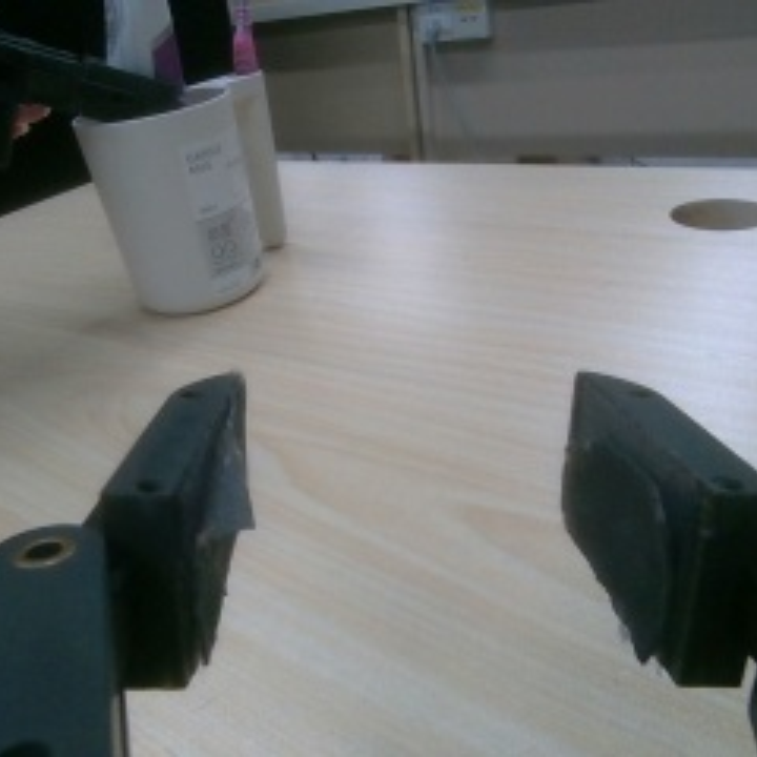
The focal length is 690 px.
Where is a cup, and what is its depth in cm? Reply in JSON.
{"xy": [162, 159], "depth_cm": 30.5}
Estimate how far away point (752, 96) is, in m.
1.340
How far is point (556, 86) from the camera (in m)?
1.528
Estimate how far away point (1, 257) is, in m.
0.488
